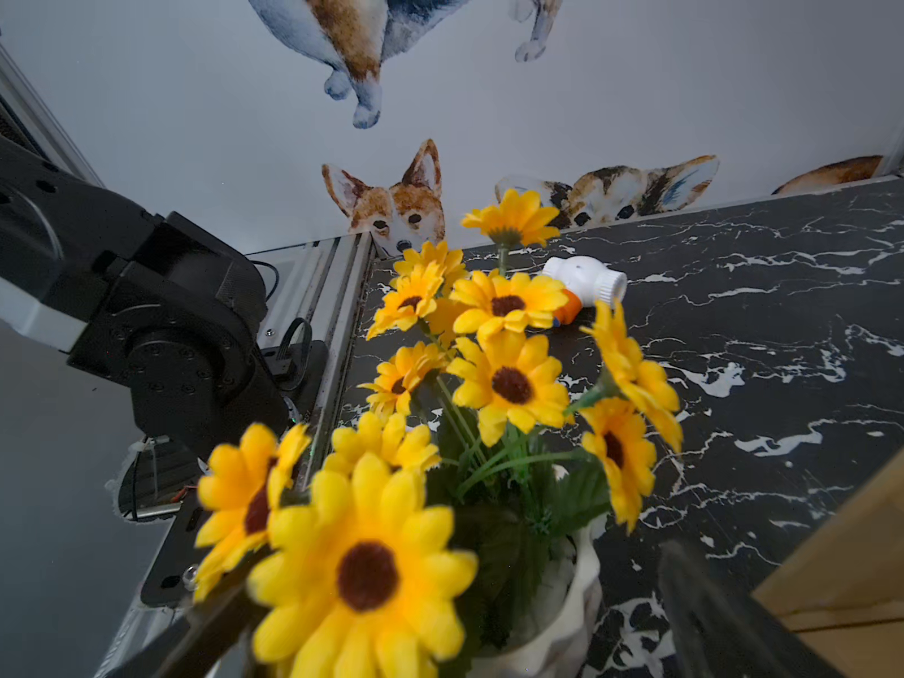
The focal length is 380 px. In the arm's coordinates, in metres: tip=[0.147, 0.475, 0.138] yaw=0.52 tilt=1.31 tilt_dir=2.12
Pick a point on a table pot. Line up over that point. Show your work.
Table pot: at (548, 609)
Going straight down, the gripper lands at: (494, 623)
Gap right in the picture ≈ 0.019 m
Gap up in the picture ≈ 0.003 m
Picture right, in the arm's axes = (cos(yaw), sin(yaw)) = (cos(0.52), sin(0.52)) = (0.868, 0.497)
Picture up, in the arm's axes = (-sin(yaw), cos(yaw)) = (-0.497, 0.868)
Move = gap right × picture right + gap up × picture up = 0.019 × (0.868, 0.497) + 0.003 × (-0.497, 0.868) = (0.015, 0.012) m
New position = tip + move = (0.147, 0.475) + (0.015, 0.012) = (0.162, 0.487) m
Distance to move = √(0.015² + 0.012²) = 0.019 m
Lined up before moving (within 0.02 m)? 0.019 < 0.02, so yes
